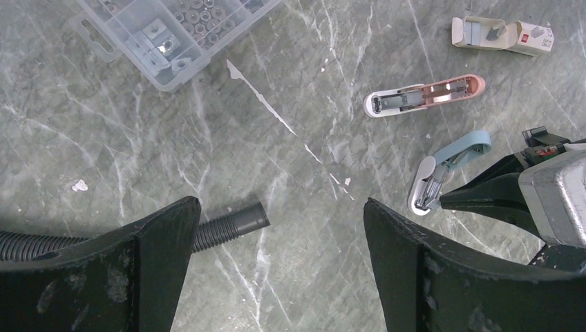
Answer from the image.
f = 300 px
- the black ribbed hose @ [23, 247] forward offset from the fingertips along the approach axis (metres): 0.02
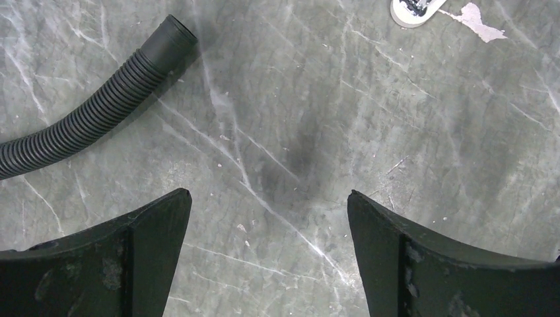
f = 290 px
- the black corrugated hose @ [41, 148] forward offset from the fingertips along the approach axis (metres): 0.05
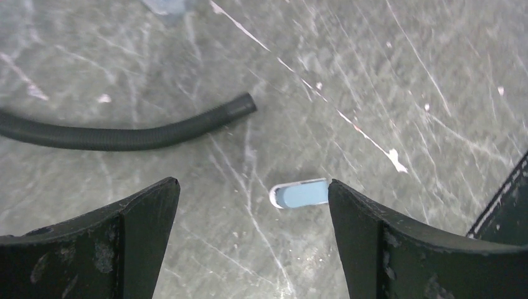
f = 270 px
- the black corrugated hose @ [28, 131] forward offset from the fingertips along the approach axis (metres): 0.11
